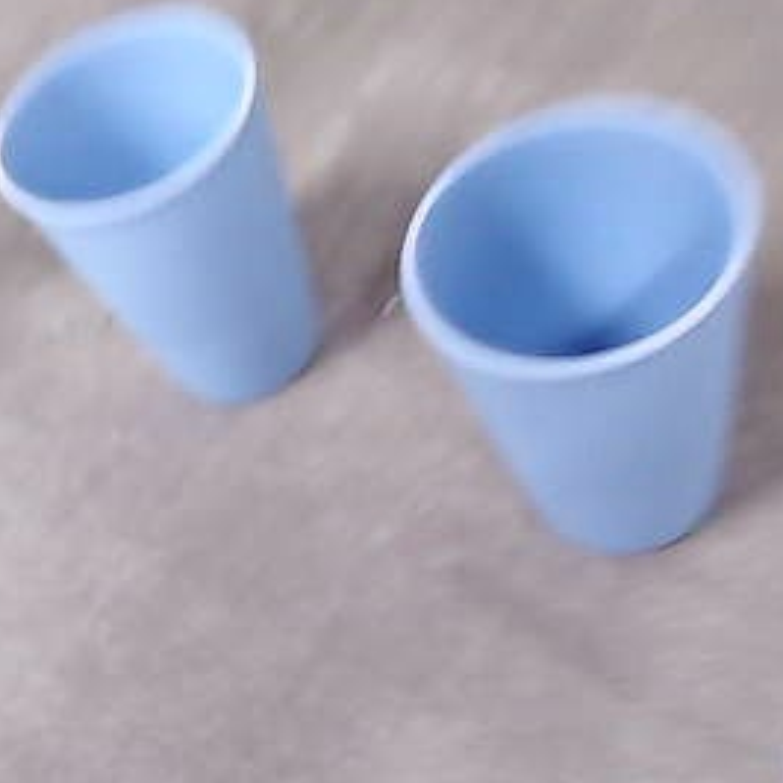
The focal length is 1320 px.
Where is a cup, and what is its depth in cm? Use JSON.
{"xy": [130, 142], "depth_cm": 42.2}
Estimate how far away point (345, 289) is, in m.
0.470
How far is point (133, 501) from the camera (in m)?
0.450
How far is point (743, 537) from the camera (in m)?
0.378
